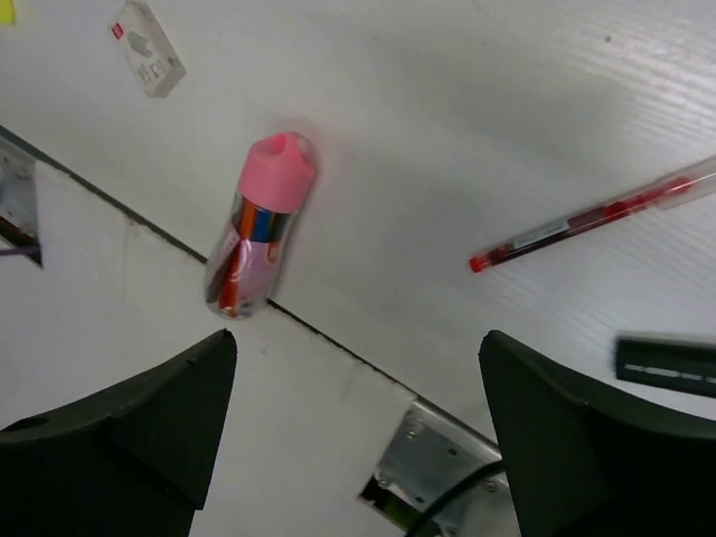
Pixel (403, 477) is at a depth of 303 millimetres.
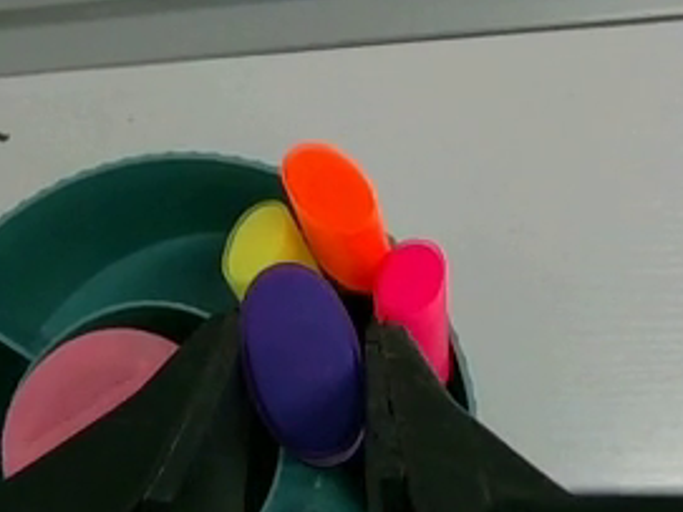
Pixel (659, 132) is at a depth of 348 millimetres.
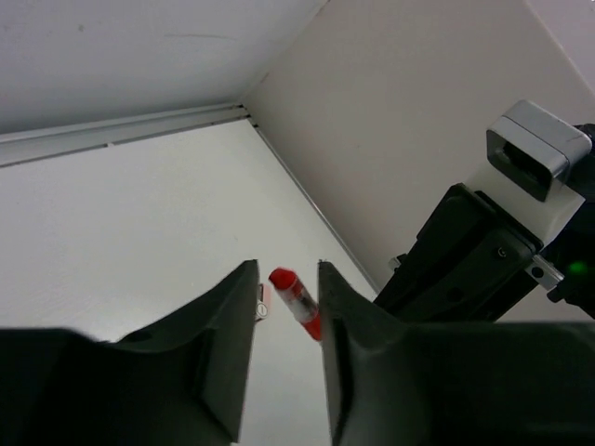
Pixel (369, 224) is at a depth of 918 millimetres.
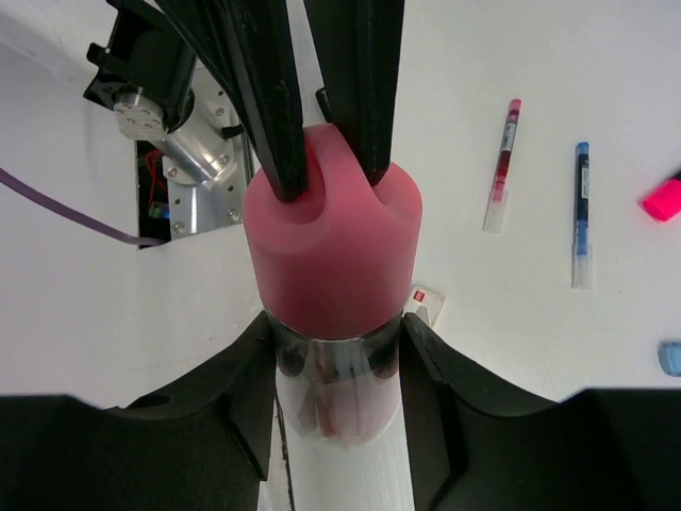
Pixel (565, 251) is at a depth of 377 millimetres.
